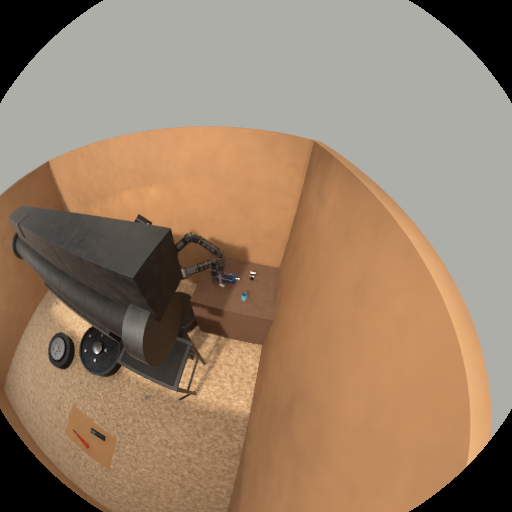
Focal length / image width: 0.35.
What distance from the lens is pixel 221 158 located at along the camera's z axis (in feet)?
4.637

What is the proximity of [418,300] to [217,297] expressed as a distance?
1.729m

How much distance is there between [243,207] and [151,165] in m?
1.112

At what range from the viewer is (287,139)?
1221 mm

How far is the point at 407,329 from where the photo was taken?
17.9 cm

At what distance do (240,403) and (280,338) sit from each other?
4.275 ft

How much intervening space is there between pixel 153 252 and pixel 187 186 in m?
1.267

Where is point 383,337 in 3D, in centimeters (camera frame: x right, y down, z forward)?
(21.5, 13.7, 22.8)

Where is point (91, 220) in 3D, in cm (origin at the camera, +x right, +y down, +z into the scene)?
(-95.4, -20.6, 71.9)

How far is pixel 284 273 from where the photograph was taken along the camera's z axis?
1652mm

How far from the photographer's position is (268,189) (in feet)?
5.114

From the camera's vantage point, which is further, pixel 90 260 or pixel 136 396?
pixel 136 396

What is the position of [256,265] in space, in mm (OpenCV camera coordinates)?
(6, 113, 2133)

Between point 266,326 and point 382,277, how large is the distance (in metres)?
1.640

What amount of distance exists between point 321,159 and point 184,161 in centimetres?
125.4

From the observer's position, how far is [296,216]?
1572mm

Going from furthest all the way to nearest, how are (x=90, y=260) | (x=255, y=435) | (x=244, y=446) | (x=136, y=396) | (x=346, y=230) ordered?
1. (x=136, y=396)
2. (x=244, y=446)
3. (x=255, y=435)
4. (x=90, y=260)
5. (x=346, y=230)

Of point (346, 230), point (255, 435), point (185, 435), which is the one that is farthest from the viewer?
point (185, 435)

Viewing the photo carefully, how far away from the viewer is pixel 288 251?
1681 millimetres

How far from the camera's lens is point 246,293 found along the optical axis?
1752mm

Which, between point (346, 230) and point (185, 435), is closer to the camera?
point (346, 230)

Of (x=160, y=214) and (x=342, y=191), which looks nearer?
(x=342, y=191)

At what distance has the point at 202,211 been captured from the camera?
183.2cm
